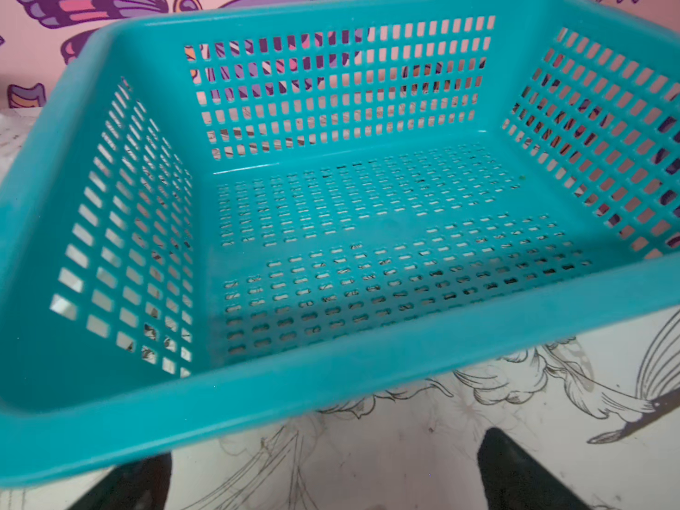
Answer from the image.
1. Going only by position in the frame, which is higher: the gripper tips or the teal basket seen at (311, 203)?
the teal basket seen at (311, 203)
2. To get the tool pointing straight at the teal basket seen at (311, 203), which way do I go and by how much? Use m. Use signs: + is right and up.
-0.012, +0.021
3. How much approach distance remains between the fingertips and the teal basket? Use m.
0.191
